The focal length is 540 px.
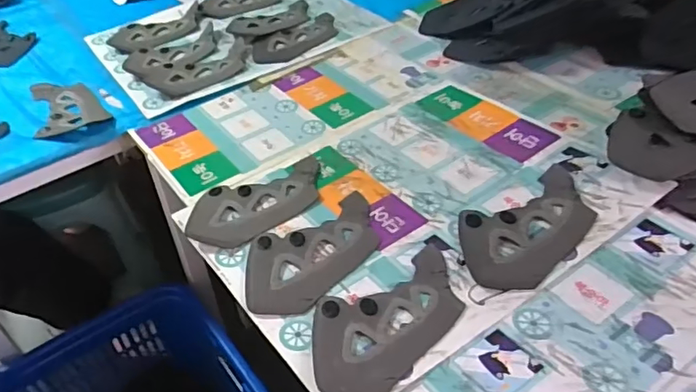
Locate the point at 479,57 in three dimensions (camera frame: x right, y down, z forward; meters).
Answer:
(0.229, -0.243, 1.029)

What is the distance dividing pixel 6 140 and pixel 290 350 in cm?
65.9

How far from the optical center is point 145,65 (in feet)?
3.403

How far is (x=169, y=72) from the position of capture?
1015mm

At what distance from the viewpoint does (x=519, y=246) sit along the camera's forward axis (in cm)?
68.2

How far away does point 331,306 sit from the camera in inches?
23.80

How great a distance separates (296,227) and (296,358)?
0.643 feet

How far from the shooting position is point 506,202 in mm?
743

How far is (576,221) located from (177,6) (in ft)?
3.239

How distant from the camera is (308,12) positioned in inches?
47.58

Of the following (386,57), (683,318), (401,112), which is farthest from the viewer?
(386,57)

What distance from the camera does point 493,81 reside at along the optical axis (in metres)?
0.994

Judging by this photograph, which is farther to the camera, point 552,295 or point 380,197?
point 380,197

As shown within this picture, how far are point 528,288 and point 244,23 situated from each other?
81.5cm

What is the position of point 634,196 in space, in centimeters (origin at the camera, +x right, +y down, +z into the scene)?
(35.8, 0.3, 74.0)

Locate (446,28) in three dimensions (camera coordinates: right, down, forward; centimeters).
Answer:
(18.5, -32.0, 111.1)

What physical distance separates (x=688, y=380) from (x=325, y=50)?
792 millimetres

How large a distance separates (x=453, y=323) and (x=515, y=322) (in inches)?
2.55

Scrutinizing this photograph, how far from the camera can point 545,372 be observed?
55.8cm

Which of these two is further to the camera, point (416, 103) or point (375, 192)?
point (416, 103)

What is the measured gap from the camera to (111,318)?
42.40 inches

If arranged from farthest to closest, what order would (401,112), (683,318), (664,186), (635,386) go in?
(401,112)
(664,186)
(683,318)
(635,386)
